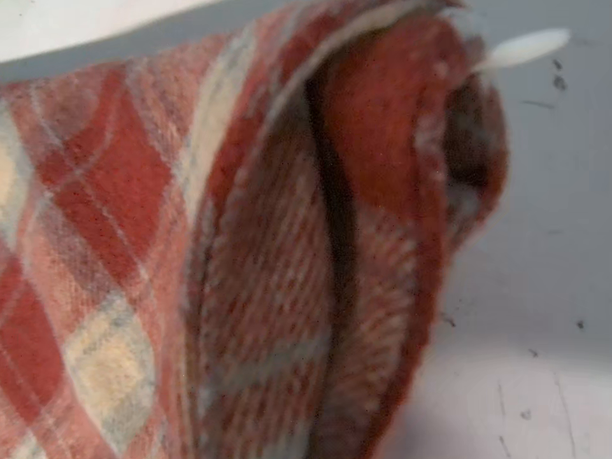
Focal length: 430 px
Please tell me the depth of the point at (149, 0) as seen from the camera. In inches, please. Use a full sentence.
The estimated depth of the point at (149, 0) from the camera is 7.1 inches.
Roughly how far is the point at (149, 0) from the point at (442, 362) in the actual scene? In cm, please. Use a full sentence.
The direct distance between the point at (149, 0) and the point at (442, 362) works out to 17.7 centimetres.
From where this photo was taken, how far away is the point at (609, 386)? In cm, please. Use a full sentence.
Seen from the camera, the point at (609, 386) lies at a depth of 13.2 centimetres.
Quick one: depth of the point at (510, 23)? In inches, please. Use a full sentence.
The distance from the camera to the point at (510, 23) is 5.6 inches.
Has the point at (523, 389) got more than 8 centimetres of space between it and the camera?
yes
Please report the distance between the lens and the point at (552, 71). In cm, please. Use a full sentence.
From where the picture was taken, the point at (552, 71) is about 14.0 centimetres away.
